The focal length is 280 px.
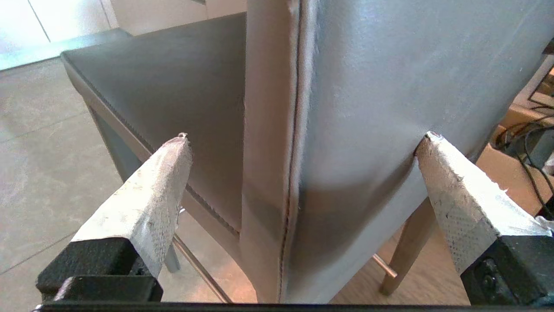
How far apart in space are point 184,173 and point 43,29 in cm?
195.7

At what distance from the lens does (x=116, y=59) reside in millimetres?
408

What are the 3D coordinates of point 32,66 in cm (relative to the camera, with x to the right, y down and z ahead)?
(-136.4, -50.0, 152.7)

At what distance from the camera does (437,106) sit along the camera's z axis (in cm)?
13.3

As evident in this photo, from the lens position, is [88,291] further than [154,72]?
No

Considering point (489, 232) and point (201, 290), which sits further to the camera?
point (201, 290)

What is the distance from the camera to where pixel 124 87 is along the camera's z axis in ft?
1.14

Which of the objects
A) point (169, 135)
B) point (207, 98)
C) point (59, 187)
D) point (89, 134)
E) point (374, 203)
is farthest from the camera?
point (89, 134)

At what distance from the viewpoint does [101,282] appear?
0.07 m

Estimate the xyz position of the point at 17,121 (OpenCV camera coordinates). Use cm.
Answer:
(-121.0, -16.7, 127.7)

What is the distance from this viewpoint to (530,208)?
73.3cm

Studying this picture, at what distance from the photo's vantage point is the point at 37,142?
1.17 meters

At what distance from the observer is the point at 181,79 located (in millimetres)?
357

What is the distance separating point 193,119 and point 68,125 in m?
1.32

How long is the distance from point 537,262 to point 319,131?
0.07 m

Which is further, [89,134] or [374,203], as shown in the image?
[89,134]

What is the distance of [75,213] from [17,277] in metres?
0.22

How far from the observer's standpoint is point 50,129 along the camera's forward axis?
1241 mm

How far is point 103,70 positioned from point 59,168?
36.15 inches

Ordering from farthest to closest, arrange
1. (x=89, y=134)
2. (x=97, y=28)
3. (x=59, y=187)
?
(x=97, y=28) → (x=89, y=134) → (x=59, y=187)

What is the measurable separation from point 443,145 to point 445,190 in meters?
0.02

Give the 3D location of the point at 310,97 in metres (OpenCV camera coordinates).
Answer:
(0.009, -0.017, 0.078)

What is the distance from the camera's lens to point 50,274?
7.3 centimetres
